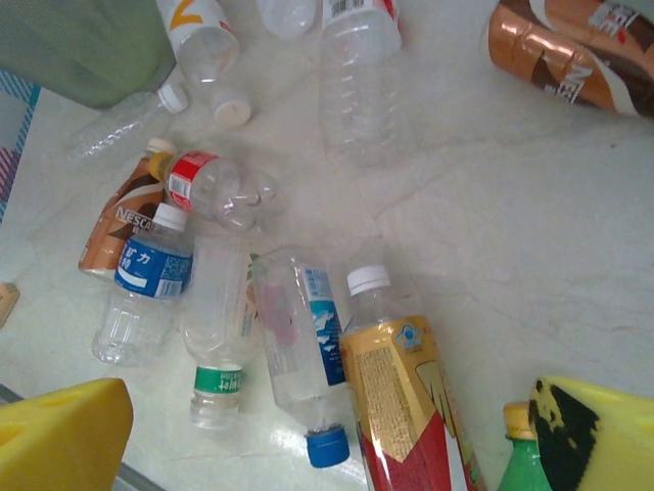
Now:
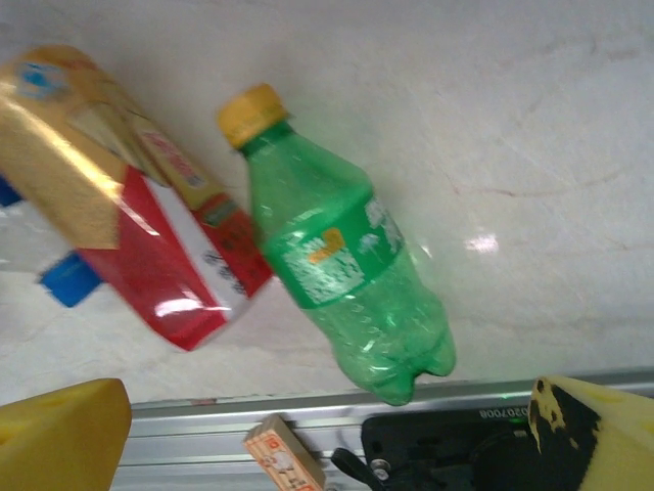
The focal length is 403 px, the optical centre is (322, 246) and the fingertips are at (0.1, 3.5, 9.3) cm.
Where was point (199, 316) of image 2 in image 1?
out of view
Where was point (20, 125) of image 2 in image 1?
[390, 359]
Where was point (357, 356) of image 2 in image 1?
out of view
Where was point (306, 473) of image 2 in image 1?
out of view
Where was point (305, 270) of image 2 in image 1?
out of view
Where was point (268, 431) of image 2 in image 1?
out of view
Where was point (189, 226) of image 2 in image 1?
[459, 474]
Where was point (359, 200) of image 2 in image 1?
out of view
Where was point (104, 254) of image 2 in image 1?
[389, 460]
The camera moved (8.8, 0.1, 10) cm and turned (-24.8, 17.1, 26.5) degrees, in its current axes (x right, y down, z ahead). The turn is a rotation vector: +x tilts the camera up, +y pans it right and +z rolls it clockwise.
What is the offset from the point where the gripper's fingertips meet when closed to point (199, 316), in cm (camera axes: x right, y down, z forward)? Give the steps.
Same point in image 1: out of view, so can't triangulate
Depth by eye ≈ 17.8 cm
Right of the camera = (x − centre x) × depth / focal length = (199 − 322) × 17.8 / 403 = -5.4 cm
Down from the camera = (y − centre y) × depth / focal length = (316 − 246) × 17.8 / 403 = 3.1 cm
From the fingertips = (right, down, depth) − fingertips = (-5.4, 3.1, 17.8) − (0.1, 3.5, 9.3) = (-5.5, -0.4, 8.5) cm
If I closed now, would that point be between the fingertips? no
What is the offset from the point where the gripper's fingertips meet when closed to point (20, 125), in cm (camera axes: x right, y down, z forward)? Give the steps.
Same point in image 1: (390, 359)
Lens distortion: small
Corrected for the turn = (390, 359) rotated by (24.8, -17.1, -26.5) degrees = (273, 172)
Parallax in x = 273 − 20 = 253 px
Pixels from centre = 273 − 322 = -49 px
Depth = (focal length × move right − pixels from centre × move ahead) / parallax = (403 × 8.8 − (-49) × 10) / 253 = (3546.4 − (-490)) / 253 = 4036.4 / 253 = 16.0 cm
Right of the camera = (x − centre x) × depth / focal length = (20 − 322) × 16.0 / 403 = -12.0 cm
Down from the camera = (y − centre y) × depth / focal length = (125 − 246) × 16.0 / 403 = -4.8 cm
From the fingertips = (right, down, depth) − fingertips = (-12.0, -4.8, 16.0) − (0.1, 3.5, 9.3) = (-12.1, -8.3, 6.7) cm
If I closed now, would that point be between the fingertips? no
